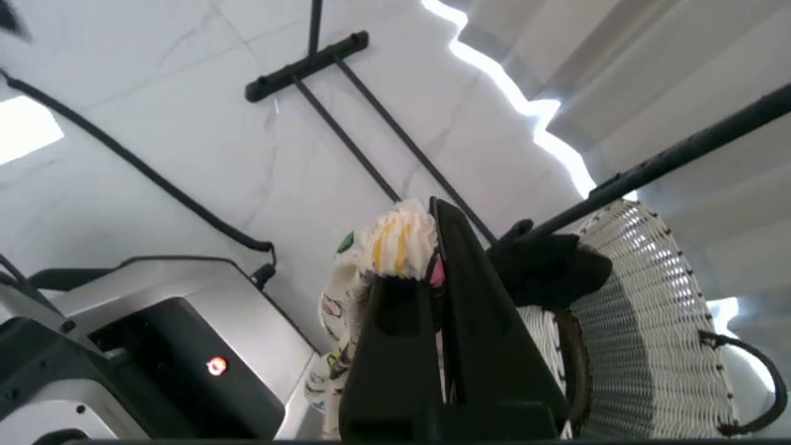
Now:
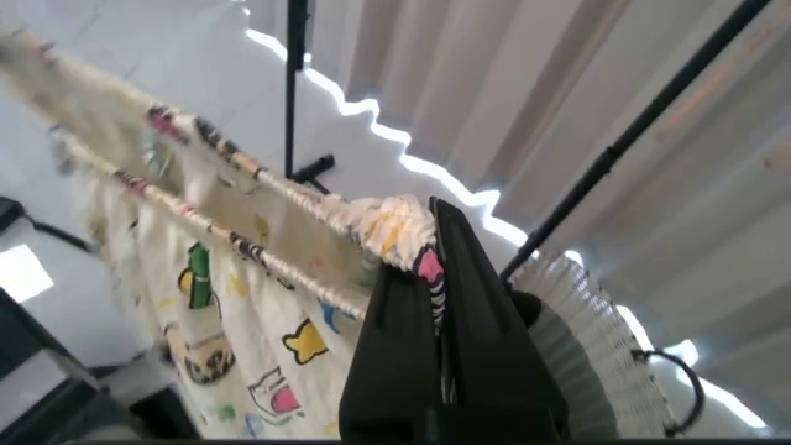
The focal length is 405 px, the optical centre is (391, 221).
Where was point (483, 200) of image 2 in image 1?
[539, 111]
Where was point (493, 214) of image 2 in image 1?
[548, 129]
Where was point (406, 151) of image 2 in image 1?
[458, 36]
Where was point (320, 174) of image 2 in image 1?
[350, 56]
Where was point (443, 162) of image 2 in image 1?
[500, 57]
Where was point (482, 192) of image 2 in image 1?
[540, 100]
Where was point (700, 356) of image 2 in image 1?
[741, 312]
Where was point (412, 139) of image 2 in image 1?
[468, 21]
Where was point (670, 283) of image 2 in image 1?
[742, 240]
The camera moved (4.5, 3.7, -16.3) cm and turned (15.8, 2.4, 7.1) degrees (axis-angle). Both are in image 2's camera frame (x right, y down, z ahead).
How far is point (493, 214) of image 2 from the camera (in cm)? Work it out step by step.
Match in image 1: (548, 129)
Lens distortion: small
Corrected for the turn = (548, 129) rotated by (-15.8, -2.4, -7.1) degrees = (519, 226)
Parallax in x = 519 − 493 = 26 px
Pixels from centre = 519 − 391 = 128 px
Depth = (focal length × move right − pixels from centre × move ahead) ÷ parallax = (405 × 4.5 − 128 × (-16.3)) ÷ 26 = (1822.5 − (-2086.4)) ÷ 26 = 3908.9 ÷ 26 = 150.3 cm
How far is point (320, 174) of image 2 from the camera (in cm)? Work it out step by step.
Match in image 1: (350, 56)
Lens distortion: small
Corrected for the turn = (350, 56) rotated by (-15.8, -2.4, -7.1) degrees = (324, 182)
Parallax in y = 182 − 174 = 8 px, too small to triangulate
Depth ≈ 143.4 cm
